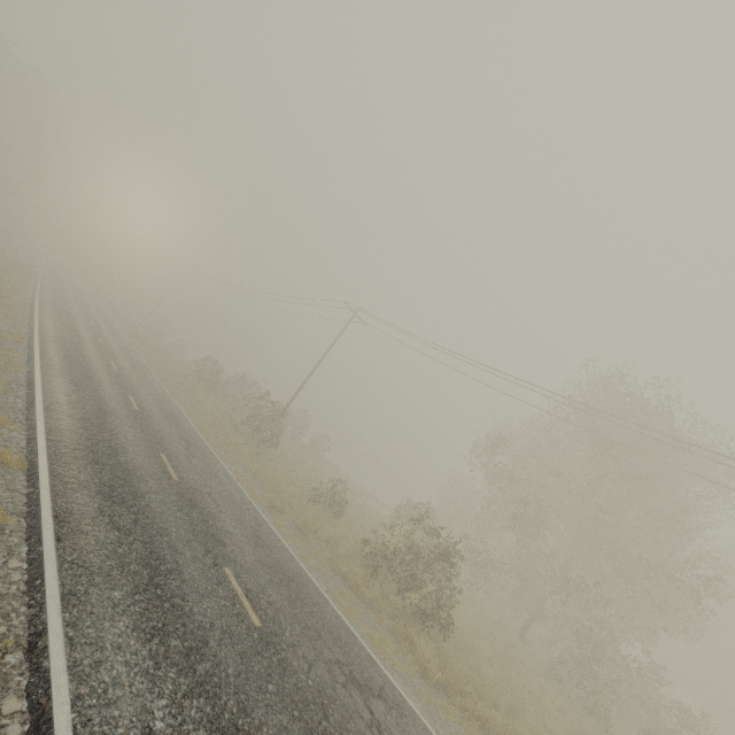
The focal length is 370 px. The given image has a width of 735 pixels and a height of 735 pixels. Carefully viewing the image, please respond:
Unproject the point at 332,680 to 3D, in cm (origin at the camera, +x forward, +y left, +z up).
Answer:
(739, 70, -629)

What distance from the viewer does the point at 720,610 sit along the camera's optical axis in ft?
111

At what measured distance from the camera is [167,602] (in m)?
6.61

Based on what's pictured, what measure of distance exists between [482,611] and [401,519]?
6.51 m

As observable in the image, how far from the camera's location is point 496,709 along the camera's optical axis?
35.6ft

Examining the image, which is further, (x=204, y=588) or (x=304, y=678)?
(x=204, y=588)

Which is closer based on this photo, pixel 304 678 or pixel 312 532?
pixel 304 678

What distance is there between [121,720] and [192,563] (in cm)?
374

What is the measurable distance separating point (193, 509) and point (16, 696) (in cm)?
633

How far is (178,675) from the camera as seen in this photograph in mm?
5422

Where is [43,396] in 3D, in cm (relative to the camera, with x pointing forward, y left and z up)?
(1150, 1015, -92)

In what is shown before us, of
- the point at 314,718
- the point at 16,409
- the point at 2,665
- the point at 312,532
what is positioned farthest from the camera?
the point at 312,532

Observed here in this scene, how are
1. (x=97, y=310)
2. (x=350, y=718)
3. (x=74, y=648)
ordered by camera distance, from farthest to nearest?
(x=97, y=310) → (x=350, y=718) → (x=74, y=648)

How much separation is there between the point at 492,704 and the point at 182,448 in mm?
13964

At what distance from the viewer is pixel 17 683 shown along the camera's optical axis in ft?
14.1

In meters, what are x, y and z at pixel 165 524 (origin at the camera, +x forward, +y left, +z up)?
(8.89, 4.88, -3.79)

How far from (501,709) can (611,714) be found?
9202mm

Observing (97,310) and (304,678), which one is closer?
(304,678)

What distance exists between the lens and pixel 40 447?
8867 millimetres

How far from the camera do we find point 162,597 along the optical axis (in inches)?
262

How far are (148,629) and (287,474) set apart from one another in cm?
1656
